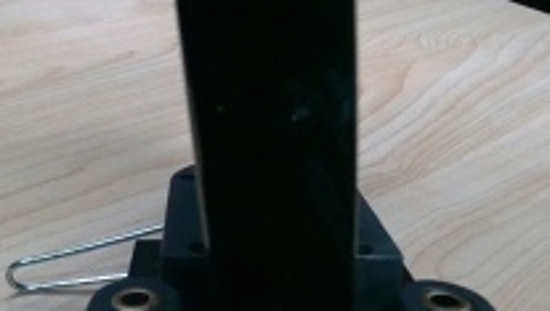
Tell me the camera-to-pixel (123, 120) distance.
Around 276 mm.
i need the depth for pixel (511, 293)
Around 222 mm.
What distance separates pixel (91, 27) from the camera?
Around 366 mm.
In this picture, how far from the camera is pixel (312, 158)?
Around 62 mm.
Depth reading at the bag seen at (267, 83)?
Around 58 mm.
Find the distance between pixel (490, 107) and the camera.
Around 359 mm.
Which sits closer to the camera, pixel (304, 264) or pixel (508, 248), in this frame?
Pixel (304, 264).
